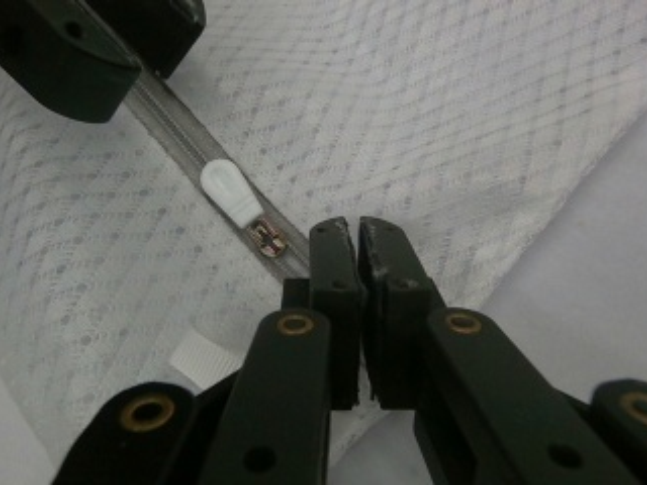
Out of the zipper tape at 288,253 and point 263,83, closest to the camera is the zipper tape at 288,253.
Judging by eye, point 472,326 is 3 inches from the camera.
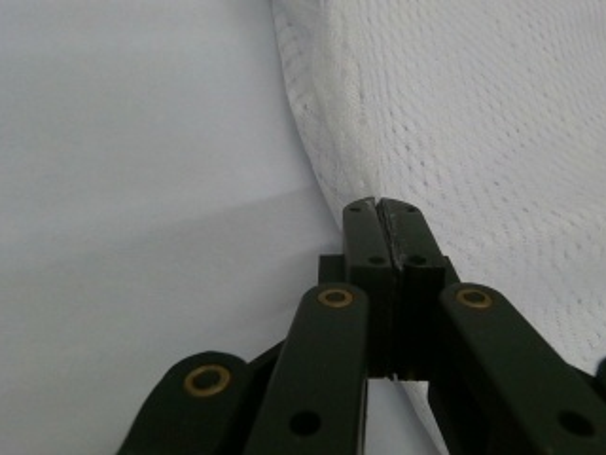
Out of point 144,262 and point 184,78, closest to the camera is point 144,262.
Judging by eye, point 196,213 is 5 inches from the camera.
